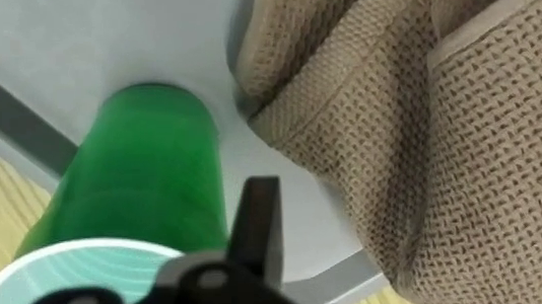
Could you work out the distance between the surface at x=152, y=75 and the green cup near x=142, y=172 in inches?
About 3.0 inches.
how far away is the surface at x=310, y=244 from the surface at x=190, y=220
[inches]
About 6.1 inches.
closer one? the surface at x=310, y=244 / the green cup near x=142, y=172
The green cup near x=142, y=172.
